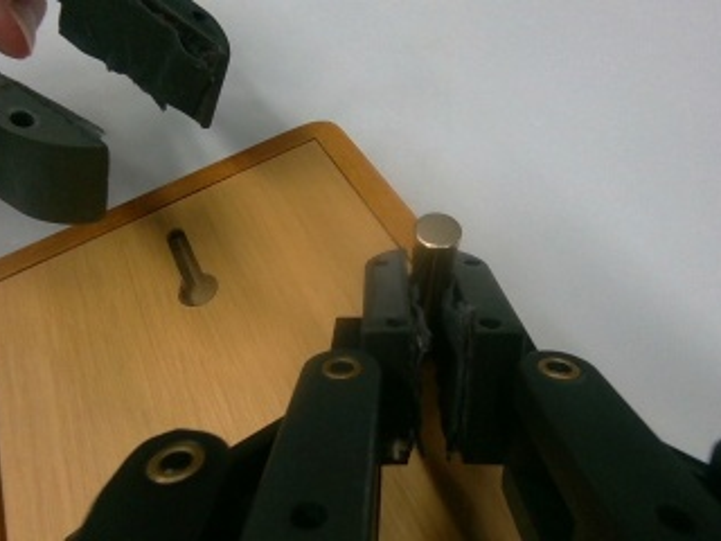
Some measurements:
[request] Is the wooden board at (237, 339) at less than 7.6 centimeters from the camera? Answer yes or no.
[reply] no
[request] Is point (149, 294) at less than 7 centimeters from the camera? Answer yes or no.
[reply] no
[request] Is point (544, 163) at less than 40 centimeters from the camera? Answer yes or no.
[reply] yes
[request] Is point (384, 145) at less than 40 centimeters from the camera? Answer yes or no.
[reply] yes
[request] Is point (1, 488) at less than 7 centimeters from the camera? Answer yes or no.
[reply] no
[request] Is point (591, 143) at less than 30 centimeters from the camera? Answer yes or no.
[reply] yes
